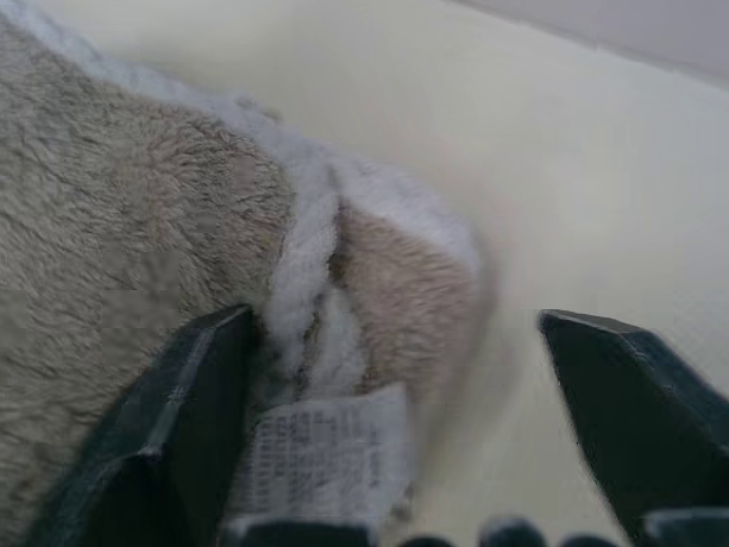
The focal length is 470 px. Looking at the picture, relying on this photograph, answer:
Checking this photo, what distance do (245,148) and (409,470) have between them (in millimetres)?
74

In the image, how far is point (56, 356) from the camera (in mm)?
85

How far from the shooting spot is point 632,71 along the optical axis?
0.16 meters

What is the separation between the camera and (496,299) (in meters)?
0.12

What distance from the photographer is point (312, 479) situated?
82 millimetres

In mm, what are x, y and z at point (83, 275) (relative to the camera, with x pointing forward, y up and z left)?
(91, 0, 55)

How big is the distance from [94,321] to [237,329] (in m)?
0.03

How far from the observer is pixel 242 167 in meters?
0.10

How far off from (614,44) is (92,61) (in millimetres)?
166

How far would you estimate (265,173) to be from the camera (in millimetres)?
102

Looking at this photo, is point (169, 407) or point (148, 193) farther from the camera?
point (148, 193)

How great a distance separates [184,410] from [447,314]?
5.6cm

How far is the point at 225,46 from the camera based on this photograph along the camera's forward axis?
160 millimetres

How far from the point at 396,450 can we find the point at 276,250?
47 mm

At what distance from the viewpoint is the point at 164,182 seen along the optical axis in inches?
3.85

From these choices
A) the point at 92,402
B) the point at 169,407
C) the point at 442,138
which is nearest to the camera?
the point at 169,407

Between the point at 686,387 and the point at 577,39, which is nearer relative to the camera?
the point at 686,387

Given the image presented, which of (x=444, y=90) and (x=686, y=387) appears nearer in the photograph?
(x=686, y=387)

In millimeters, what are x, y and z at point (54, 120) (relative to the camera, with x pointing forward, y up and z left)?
(99, 33, 67)

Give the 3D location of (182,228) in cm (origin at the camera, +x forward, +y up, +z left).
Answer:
(9.7, 0.9, 3.8)

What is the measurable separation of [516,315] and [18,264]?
4.34 inches

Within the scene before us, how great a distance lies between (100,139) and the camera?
3.89 inches

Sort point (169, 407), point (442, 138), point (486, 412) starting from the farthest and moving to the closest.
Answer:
point (442, 138), point (486, 412), point (169, 407)
